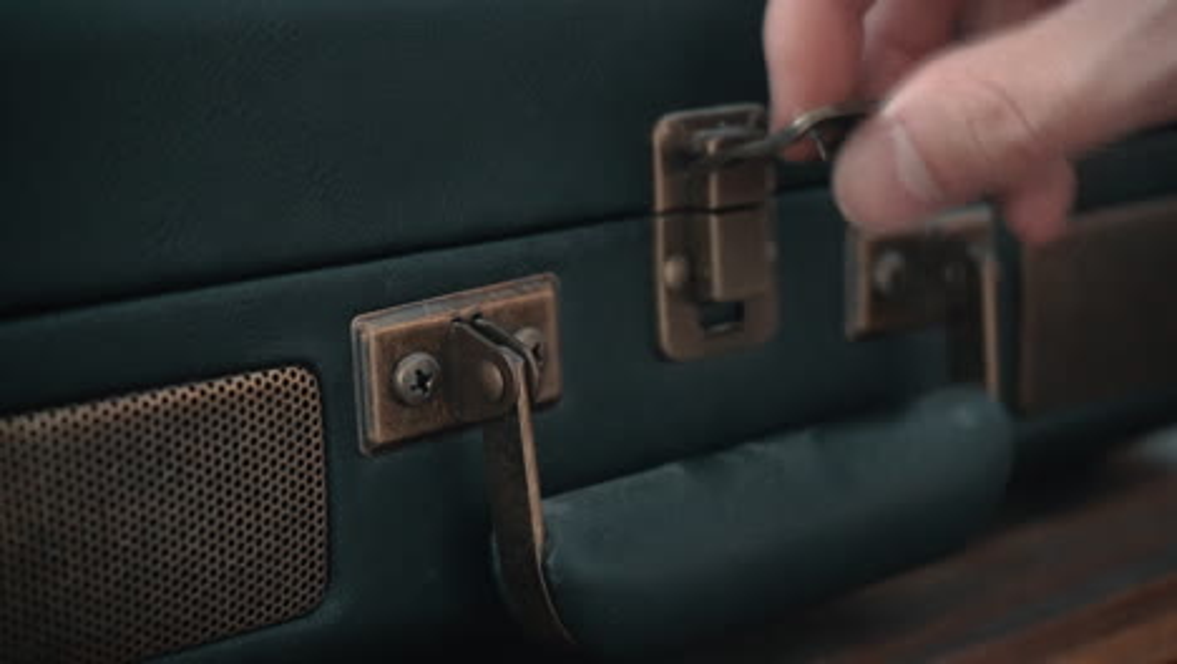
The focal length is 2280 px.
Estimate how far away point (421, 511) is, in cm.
38.3
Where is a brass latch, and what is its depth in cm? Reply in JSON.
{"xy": [723, 222], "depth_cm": 40.3}
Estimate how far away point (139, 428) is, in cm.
35.0
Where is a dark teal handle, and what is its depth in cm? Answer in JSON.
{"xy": [770, 524], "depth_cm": 39.5}
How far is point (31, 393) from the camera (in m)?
0.342
